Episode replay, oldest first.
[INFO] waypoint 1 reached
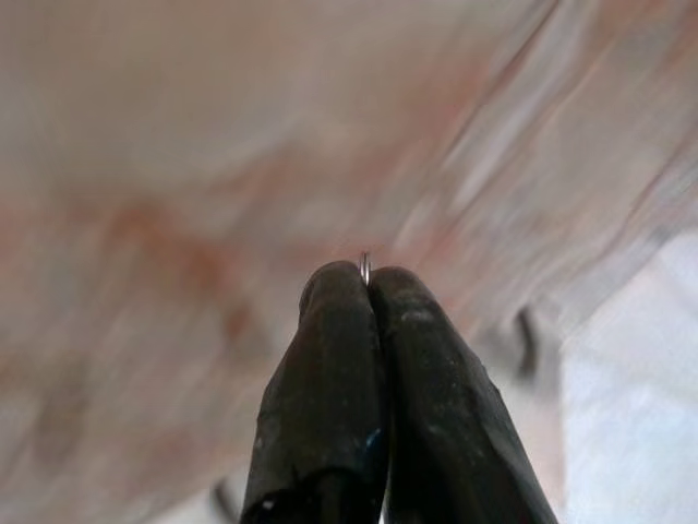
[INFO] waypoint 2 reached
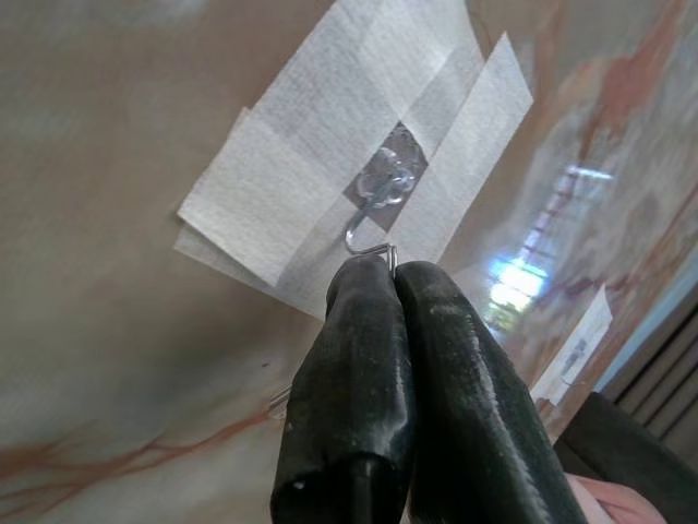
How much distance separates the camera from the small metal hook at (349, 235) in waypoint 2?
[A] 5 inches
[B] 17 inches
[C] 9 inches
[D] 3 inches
A
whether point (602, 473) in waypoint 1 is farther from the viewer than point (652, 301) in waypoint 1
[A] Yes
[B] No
B
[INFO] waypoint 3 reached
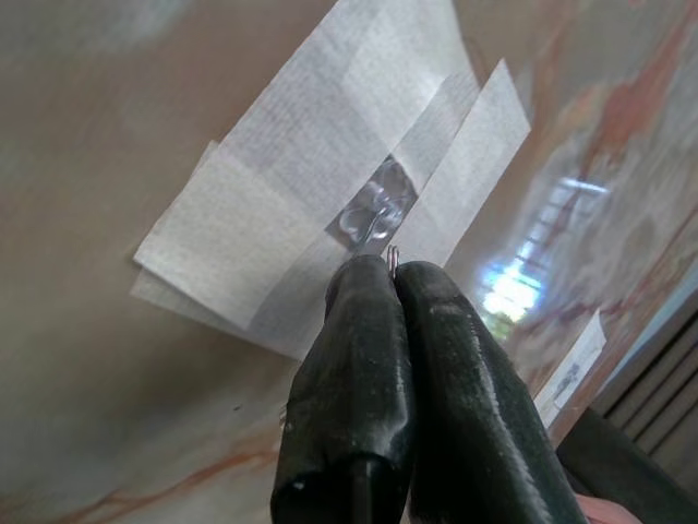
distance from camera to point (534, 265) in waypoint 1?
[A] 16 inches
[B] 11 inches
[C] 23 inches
A
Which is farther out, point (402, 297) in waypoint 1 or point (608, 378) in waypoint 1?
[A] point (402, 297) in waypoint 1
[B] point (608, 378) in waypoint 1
B
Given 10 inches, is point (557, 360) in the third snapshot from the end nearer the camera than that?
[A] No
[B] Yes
A
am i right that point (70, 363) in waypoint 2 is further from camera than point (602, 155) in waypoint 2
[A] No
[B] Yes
A
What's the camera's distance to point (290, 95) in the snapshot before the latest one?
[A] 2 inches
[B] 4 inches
B
